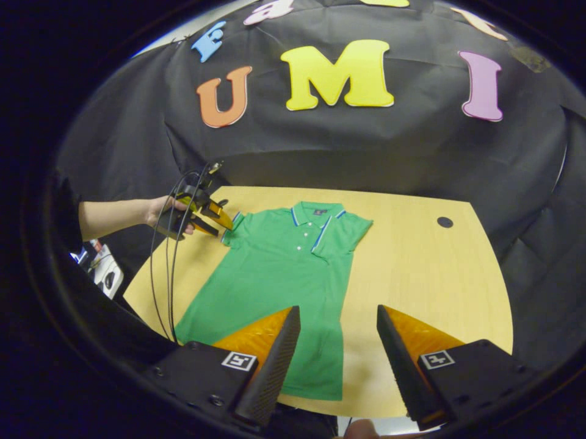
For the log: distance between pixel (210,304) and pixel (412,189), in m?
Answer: Looks like 0.730 meters.
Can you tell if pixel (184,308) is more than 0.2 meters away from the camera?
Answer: yes
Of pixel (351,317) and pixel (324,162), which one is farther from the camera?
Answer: The more distant is pixel (324,162).
